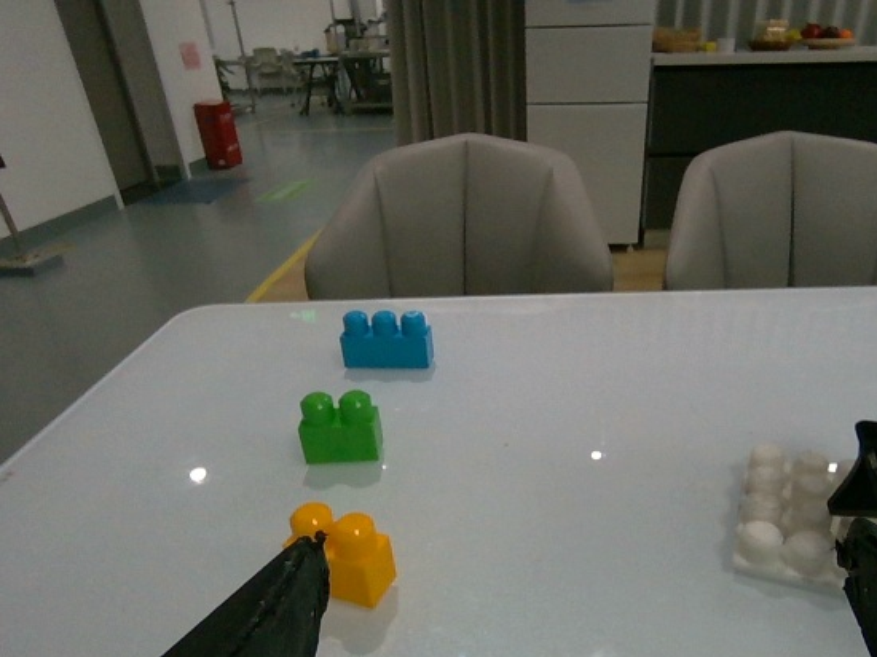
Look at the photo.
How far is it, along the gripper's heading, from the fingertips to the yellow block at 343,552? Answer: About 8.6 inches
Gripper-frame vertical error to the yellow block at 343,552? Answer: Down: 8.6 inches
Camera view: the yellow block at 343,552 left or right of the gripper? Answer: Left
